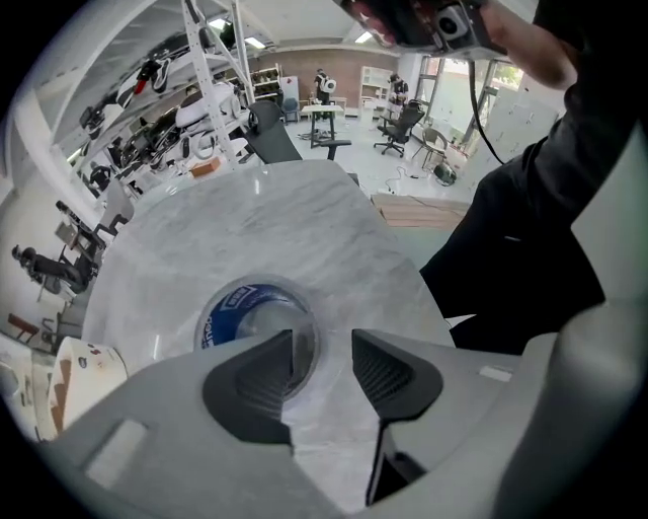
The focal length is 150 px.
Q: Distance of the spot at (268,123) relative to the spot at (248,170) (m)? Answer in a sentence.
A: A string stretched from the spot at (248,170) to the spot at (268,123) would measure 0.784 m.
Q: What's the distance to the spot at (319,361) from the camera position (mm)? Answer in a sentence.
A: Relative to the camera, the spot at (319,361) sits at a depth of 115 mm.
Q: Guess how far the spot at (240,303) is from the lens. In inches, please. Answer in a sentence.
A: The estimated depth of the spot at (240,303) from the camera is 4.7 in.
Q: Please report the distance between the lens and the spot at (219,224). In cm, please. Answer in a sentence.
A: The distance from the camera to the spot at (219,224) is 20.6 cm.
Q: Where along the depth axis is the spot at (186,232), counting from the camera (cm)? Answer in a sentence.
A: The camera is separated from the spot at (186,232) by 20.2 cm.
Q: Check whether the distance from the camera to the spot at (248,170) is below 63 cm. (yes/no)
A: Yes.
